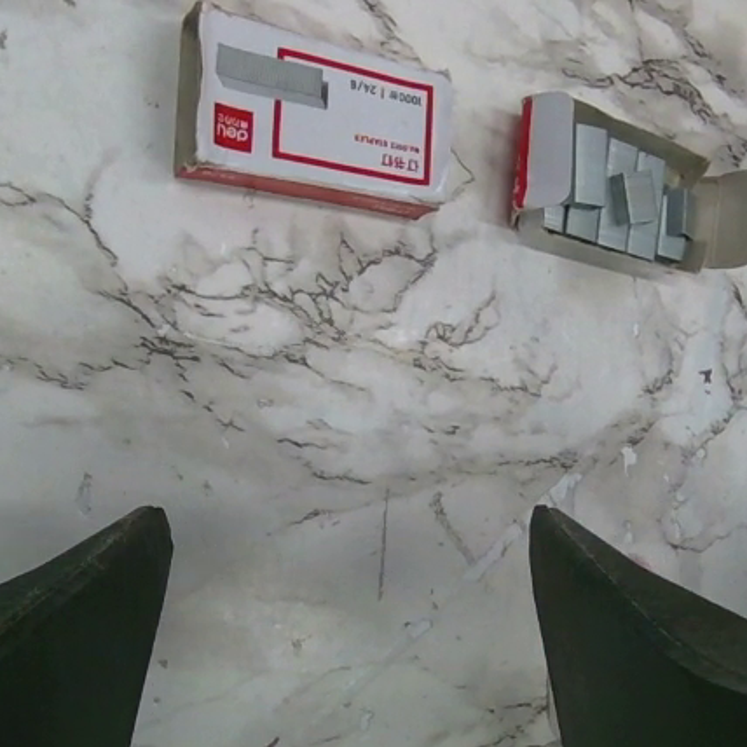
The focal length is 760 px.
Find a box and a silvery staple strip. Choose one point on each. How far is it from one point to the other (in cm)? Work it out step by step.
Box: pixel (313, 121), depth ~ 18.6 cm
Silvery staple strip: pixel (255, 74), depth ~ 18.0 cm
Difference across the image ~ 1.6 cm
Depth difference = 18.6 - 18.0 = 0.6 cm
Distance = sqrt(difference across the image**2 + depth difference**2) = sqrt(1.6**2 + 0.6**2) = 1.7 cm
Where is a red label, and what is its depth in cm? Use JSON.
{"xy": [231, 117], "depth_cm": 17.8}
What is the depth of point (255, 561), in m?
0.202
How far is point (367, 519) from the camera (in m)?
0.216
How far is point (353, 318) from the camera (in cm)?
21.1
